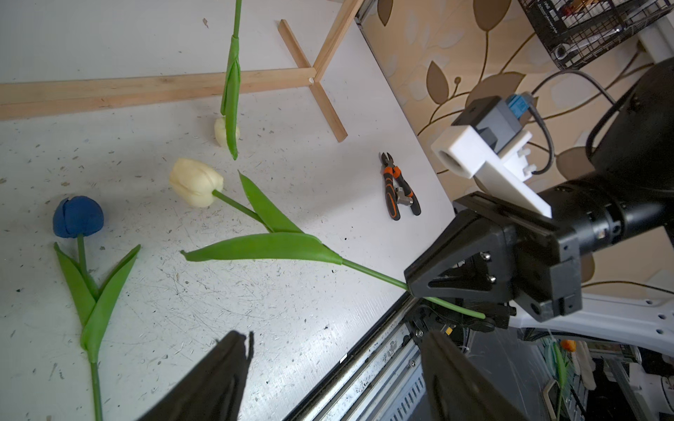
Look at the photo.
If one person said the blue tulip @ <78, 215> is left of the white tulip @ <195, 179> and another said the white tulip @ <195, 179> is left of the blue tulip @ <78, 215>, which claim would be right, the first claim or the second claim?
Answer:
the first claim
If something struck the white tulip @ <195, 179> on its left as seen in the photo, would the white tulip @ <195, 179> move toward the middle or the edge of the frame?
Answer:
the middle
